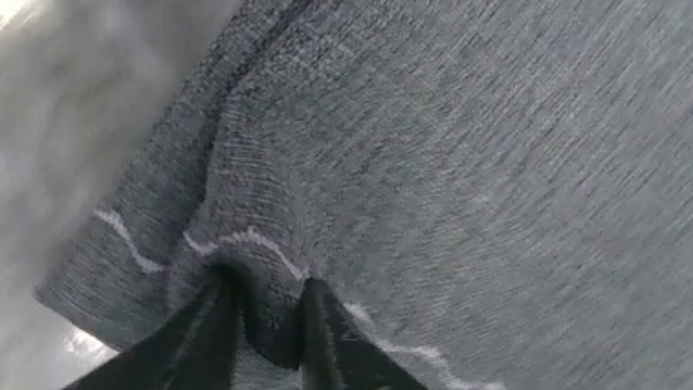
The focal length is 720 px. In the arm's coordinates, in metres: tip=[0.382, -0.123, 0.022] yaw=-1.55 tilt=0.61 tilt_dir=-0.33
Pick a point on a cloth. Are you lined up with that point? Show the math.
Cloth: at (549, 96)
Spot straight below the gripper: (267, 294)
Error right in the image ≈ 0.064 m
Error up in the image ≈ 0.038 m
Image right, in the arm's axes = (cos(yaw), sin(yaw)) = (cos(-1.55), sin(-1.55)) = (0.021, -1.000)
Image up, in the arm's axes = (-sin(yaw), cos(yaw)) = (1.000, 0.021)
Move = error right * image right + error up * image up = 0.064 * (0.021, -1.000) + 0.038 * (1.000, 0.021) = (0.039, -0.063) m
Goal = tip + move = (0.382, -0.123) + (0.039, -0.063) = (0.421, -0.186) m
Distance to move = sqrt(0.039^2 + (-0.063)^2) = 0.074 m
Lined up (within 0.02 m)? 0.074 >= 0.02, so no
